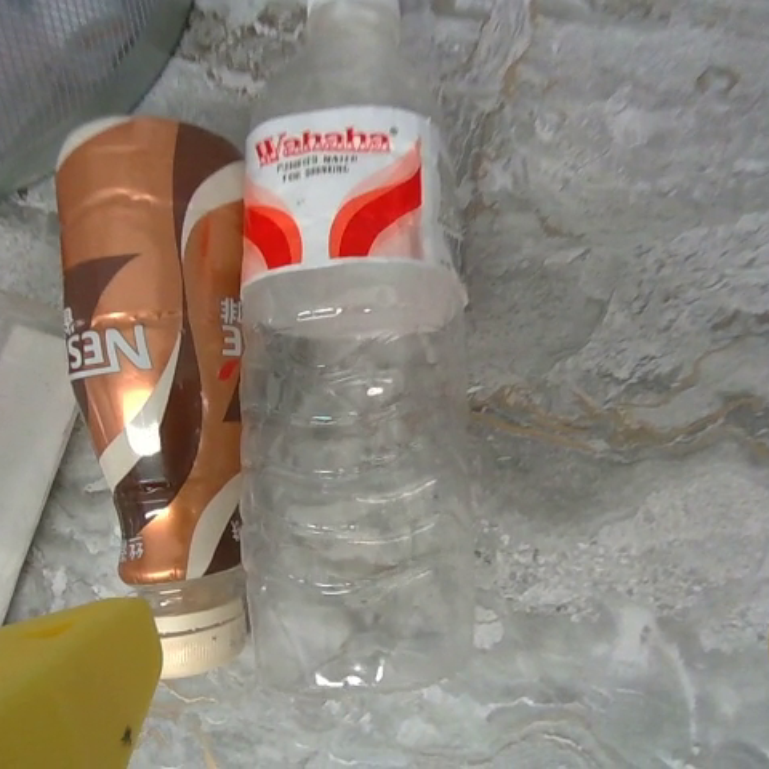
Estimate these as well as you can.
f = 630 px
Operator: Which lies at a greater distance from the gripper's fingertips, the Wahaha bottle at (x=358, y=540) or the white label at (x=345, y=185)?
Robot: The white label
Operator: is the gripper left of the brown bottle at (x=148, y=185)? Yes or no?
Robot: No
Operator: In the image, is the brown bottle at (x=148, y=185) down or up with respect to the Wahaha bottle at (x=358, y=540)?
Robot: Up
